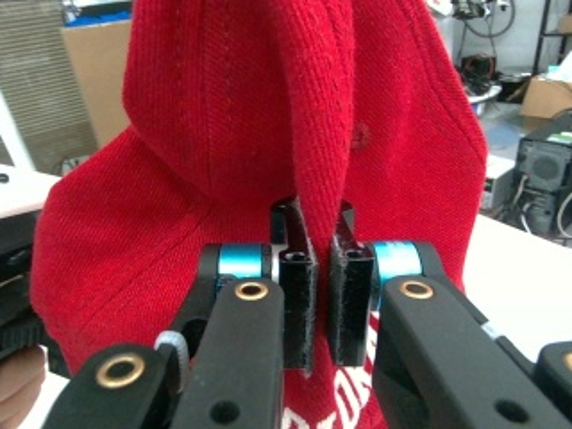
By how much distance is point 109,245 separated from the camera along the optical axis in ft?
0.420

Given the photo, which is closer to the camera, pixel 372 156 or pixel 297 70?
pixel 297 70

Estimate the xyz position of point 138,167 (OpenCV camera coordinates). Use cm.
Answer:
(-4.9, -1.6, 12.6)

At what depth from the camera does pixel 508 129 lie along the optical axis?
2493 mm

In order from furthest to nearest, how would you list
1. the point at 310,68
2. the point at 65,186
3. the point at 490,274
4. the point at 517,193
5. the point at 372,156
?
1. the point at 517,193
2. the point at 490,274
3. the point at 372,156
4. the point at 65,186
5. the point at 310,68

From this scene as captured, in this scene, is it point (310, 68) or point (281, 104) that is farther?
point (281, 104)

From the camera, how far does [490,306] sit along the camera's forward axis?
35.0 cm

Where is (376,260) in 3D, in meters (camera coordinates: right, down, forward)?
(0.020, 0.010, 0.086)

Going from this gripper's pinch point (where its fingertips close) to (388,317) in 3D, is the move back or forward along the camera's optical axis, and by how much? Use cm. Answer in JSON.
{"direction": "back", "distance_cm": 4.1}

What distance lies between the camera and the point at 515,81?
110.41 inches

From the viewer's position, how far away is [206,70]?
124 mm

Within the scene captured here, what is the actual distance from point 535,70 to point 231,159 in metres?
3.324

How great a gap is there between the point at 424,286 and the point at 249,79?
0.252ft

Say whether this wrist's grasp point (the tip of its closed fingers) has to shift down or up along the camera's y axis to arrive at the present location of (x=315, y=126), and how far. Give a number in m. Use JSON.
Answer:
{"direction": "up", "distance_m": 0.028}

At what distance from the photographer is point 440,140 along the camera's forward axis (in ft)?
0.474

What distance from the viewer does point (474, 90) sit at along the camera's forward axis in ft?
9.406

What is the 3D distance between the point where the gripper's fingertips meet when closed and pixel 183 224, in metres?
0.050

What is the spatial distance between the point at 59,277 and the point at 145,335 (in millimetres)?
34

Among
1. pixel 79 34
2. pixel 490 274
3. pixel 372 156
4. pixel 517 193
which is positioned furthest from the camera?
pixel 517 193

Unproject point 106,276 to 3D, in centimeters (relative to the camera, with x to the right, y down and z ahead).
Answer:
(-6.0, 2.1, 12.7)

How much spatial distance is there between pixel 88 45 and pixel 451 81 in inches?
61.54

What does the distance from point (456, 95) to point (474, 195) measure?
0.135ft

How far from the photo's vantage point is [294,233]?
0.337 feet

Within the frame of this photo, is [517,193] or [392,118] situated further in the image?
[517,193]

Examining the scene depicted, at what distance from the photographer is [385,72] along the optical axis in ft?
0.409

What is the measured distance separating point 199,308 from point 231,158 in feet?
0.244

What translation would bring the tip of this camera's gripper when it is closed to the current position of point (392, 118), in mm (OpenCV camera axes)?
(33, -40, 24)
